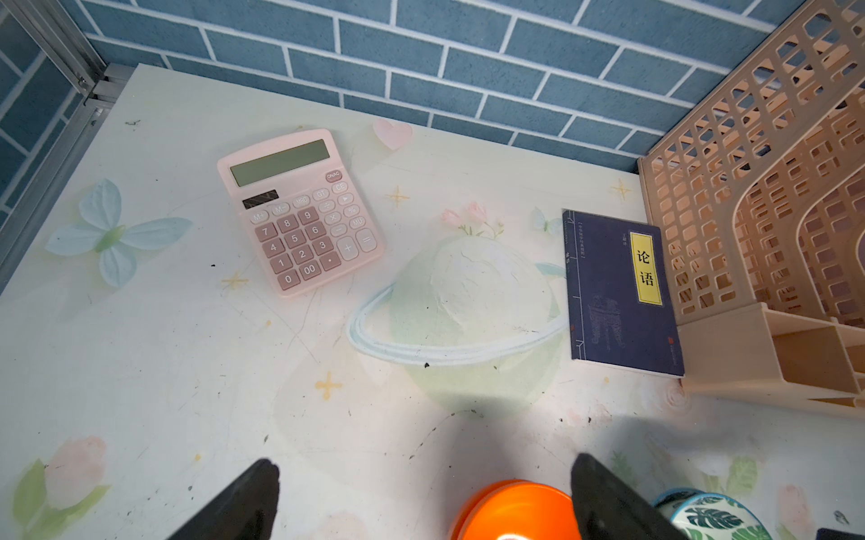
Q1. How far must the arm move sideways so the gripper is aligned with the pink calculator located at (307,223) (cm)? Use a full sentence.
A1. The TCP must translate sideways to align with the pink calculator located at (307,223), by 11.7 centimeters left.

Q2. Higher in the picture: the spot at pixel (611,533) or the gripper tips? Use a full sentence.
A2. The gripper tips are higher in the picture.

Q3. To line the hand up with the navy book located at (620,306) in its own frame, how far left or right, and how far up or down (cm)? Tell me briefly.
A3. It's 23.4 centimeters right and 9.2 centimeters down.

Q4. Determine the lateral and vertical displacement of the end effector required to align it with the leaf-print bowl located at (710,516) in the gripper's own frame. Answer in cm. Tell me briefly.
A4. Shift 24.1 centimeters right and 18.4 centimeters down.

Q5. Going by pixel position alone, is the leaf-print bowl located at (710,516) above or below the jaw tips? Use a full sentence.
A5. In the 2D image, the leaf-print bowl located at (710,516) is below the jaw tips.

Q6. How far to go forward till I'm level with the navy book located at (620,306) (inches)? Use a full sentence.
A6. Along the tool axis, the navy book located at (620,306) sits beyond the tool tip by 9.8 inches.

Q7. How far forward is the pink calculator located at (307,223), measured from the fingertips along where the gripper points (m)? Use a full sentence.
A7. The approach-axis offset between the TCP and the pink calculator located at (307,223) is 0.240 meters.

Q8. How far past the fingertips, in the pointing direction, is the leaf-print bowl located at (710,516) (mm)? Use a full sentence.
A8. The remaining forward travel before the fingers are even with the leaf-print bowl located at (710,516) is 82 millimeters.

